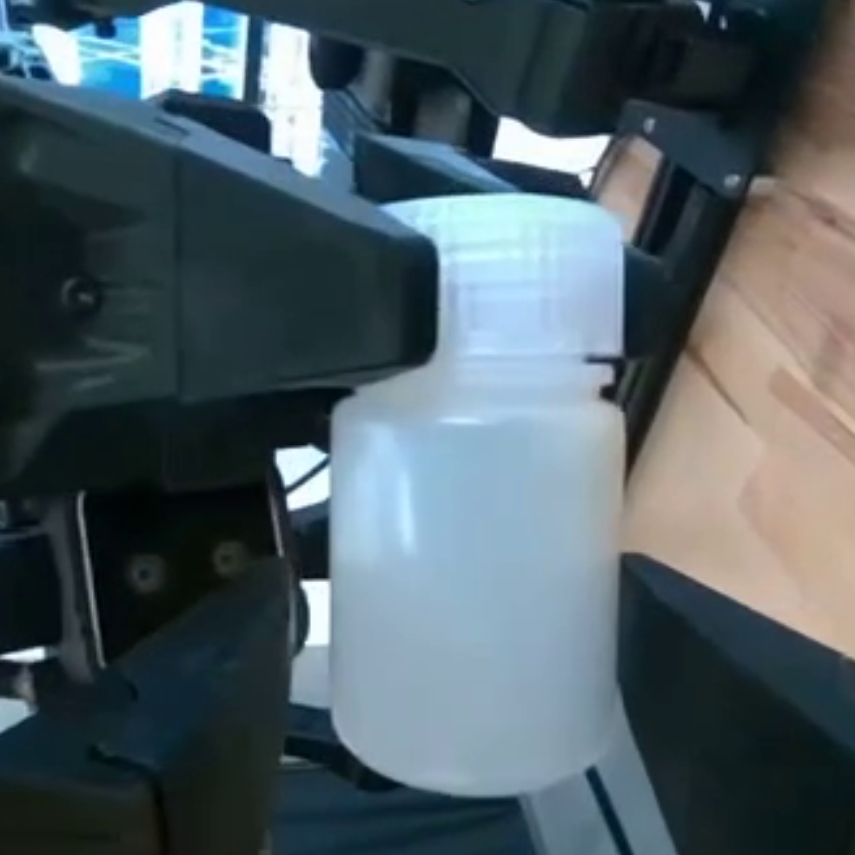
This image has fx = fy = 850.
**Hey, how wide's the white bottle (metres)? Reply in plain English.**
About 0.04 m.

**Quick one: depth of the white ribbed cap (metres)? Reply in plain English.**
Its depth is about 0.10 m.

**Along its longest axis, how long is the white bottle (metres)? Reply in plain English.**
Around 0.07 m long.

